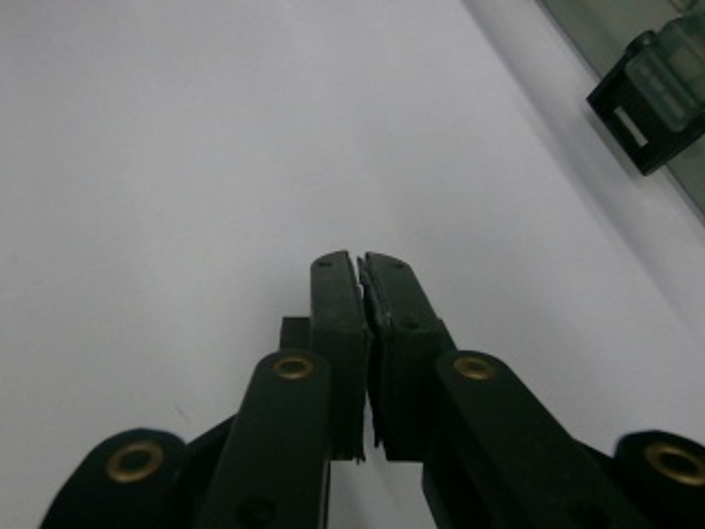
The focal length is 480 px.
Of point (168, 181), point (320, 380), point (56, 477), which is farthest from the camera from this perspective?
point (168, 181)

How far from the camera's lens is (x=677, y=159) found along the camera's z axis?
13.1cm

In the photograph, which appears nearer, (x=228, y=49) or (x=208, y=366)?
(x=208, y=366)

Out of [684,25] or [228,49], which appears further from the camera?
[228,49]

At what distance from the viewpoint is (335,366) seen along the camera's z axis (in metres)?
0.077

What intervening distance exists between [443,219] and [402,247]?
0.014 m

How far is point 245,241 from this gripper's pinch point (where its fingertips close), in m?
0.035

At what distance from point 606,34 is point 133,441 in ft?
0.490

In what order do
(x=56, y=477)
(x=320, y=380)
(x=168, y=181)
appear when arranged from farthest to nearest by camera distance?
1. (x=168, y=181)
2. (x=56, y=477)
3. (x=320, y=380)

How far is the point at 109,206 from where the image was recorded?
0.129 m

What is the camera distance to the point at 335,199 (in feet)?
0.435

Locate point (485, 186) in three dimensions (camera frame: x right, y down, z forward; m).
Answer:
(0.036, -0.022, 0.135)

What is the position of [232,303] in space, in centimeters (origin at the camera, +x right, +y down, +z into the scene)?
(-3.1, 1.0, 12.2)

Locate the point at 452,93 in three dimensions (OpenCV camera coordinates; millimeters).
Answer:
(30, -51, 145)

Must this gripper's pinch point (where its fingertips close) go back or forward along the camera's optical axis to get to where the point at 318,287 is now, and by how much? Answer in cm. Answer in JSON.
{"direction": "back", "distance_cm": 2.4}

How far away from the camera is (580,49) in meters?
0.147

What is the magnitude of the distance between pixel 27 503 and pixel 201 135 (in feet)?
0.340

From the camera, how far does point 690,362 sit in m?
0.121

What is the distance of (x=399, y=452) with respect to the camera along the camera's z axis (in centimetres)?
8.0

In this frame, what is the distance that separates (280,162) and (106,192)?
0.050 m

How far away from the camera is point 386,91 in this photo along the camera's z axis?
0.475ft

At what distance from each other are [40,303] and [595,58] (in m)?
0.168

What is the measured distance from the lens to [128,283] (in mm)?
122

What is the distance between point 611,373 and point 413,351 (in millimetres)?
69

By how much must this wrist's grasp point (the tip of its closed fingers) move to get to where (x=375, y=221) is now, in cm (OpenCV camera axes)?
(0.6, -1.8, 1.8)

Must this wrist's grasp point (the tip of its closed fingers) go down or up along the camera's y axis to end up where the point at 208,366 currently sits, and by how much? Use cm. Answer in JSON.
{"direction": "down", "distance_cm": 1.9}

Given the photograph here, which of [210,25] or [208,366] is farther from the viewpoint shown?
[210,25]
